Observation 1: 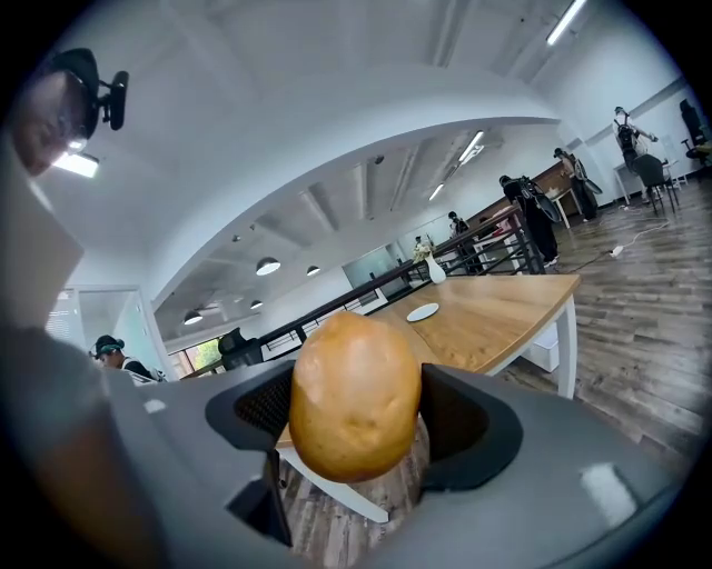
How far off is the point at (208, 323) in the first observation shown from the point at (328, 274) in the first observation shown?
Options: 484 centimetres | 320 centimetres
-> 484 centimetres
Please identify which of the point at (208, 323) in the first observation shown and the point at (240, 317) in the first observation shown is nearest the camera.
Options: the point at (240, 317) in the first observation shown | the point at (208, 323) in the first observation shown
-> the point at (208, 323) in the first observation shown
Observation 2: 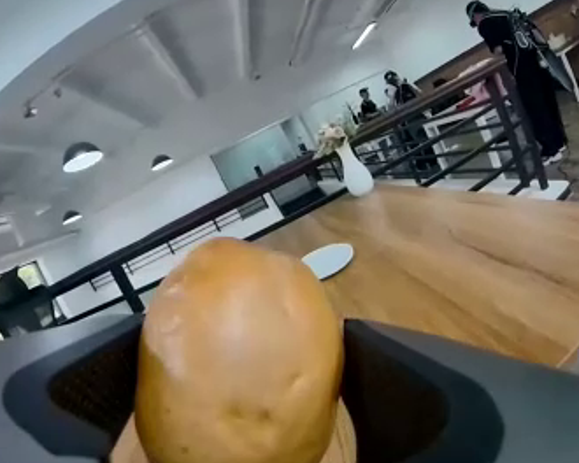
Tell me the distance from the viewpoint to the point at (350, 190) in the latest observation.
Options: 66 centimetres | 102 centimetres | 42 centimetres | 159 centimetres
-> 102 centimetres
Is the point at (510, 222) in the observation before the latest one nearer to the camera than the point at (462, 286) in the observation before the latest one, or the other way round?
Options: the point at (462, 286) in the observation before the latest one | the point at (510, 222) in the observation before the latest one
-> the point at (462, 286) in the observation before the latest one
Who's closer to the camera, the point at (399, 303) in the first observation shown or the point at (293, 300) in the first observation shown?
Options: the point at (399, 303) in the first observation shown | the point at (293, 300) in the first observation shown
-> the point at (399, 303) in the first observation shown
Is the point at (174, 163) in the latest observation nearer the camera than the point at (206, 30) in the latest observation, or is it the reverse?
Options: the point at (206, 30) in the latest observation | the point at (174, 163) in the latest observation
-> the point at (206, 30) in the latest observation
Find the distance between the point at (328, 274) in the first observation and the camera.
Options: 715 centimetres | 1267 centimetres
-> 715 centimetres
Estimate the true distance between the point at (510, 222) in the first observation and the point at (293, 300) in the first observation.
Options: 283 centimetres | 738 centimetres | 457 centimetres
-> 738 centimetres
